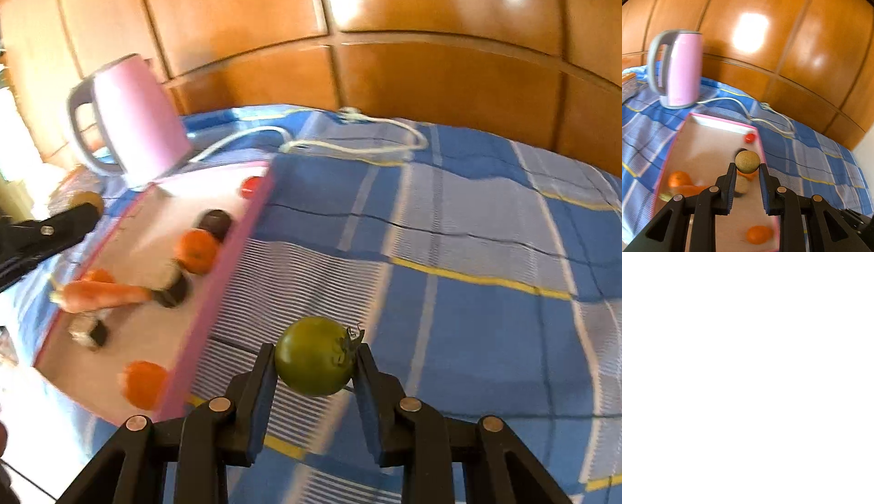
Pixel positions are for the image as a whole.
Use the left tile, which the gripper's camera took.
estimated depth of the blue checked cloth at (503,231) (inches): 8.4
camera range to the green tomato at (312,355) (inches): 3.8
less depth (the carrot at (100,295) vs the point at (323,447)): point at (323,447)
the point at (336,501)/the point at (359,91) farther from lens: point at (359,91)
